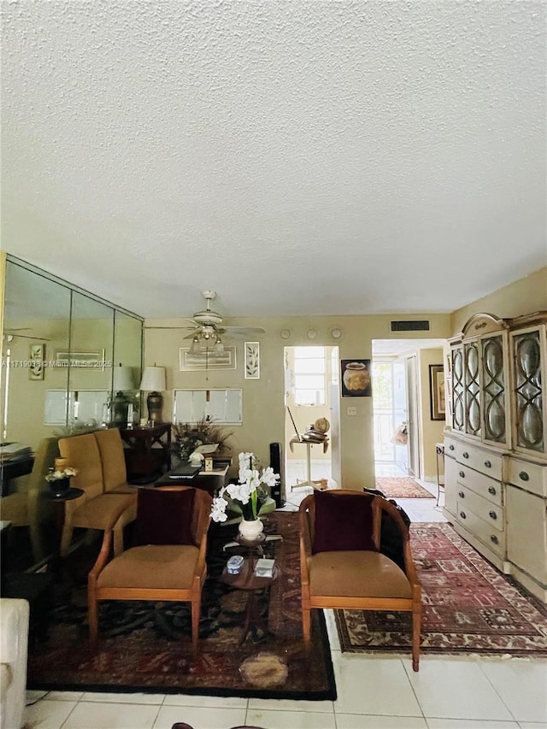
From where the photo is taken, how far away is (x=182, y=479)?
3.55 meters

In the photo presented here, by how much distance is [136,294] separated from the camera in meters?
3.70

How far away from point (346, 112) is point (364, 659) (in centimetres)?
283

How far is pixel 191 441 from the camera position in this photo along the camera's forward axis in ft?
15.0

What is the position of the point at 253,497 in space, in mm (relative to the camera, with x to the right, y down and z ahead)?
(-142, 944, 2361)

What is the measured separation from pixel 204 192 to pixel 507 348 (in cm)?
287

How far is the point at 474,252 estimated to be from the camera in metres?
2.57

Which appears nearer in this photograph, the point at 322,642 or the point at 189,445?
the point at 322,642

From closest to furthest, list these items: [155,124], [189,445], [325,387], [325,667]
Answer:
[155,124] → [325,667] → [189,445] → [325,387]

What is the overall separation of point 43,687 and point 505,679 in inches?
101

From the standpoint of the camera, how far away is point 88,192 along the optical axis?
1714mm

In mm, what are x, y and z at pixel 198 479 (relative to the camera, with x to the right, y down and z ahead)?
(-833, 1285, 3713)

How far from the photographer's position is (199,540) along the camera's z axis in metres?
2.45

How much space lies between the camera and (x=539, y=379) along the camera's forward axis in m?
2.67

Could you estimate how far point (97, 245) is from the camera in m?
2.40

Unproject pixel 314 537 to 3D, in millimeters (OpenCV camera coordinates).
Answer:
(286, 1222, 2350)

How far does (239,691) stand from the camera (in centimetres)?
178

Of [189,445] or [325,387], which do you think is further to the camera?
[325,387]

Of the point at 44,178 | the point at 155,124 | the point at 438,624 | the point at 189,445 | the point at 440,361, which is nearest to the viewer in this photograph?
the point at 155,124

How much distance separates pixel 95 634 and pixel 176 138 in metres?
2.82

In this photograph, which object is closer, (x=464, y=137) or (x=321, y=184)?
(x=464, y=137)

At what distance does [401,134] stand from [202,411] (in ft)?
13.9

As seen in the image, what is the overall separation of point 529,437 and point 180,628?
10.00 feet
